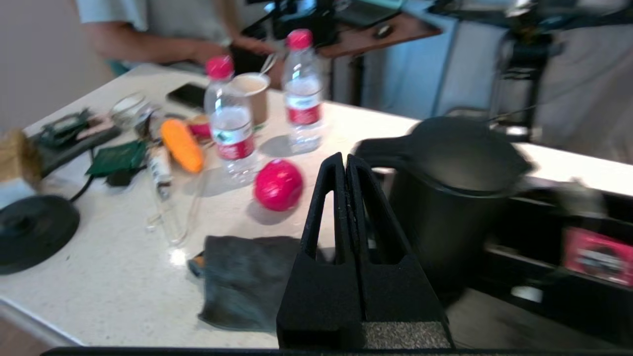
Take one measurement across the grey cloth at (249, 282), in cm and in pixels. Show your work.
Real size ≈ 10.9 cm
Opposite edges: (246, 329), (252, 239)
Size in pixels = √((252 - 246)² + (329 - 239)²) = 90 px
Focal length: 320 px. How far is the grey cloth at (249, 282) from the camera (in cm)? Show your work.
Depth = focal length × real size / size in pixels = 320 × 10.9 / 90 = 38.8 cm
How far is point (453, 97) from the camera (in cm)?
183.8
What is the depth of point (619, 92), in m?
1.28
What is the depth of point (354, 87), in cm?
160.1
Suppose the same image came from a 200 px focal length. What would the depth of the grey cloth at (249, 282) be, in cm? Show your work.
Depth = focal length × real size / size in pixels = 200 × 10.9 / 90 = 24.2 cm
